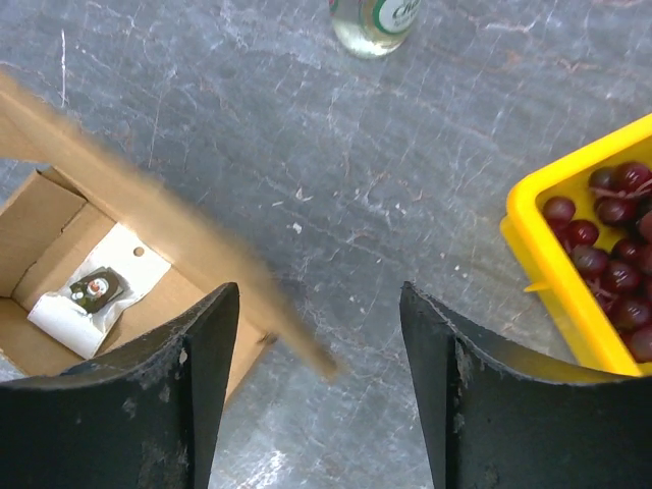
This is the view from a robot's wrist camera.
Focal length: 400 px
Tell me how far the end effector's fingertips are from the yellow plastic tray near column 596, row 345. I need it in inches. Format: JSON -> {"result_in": 6.6}
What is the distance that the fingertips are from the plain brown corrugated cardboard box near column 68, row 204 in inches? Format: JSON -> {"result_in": 8.7}
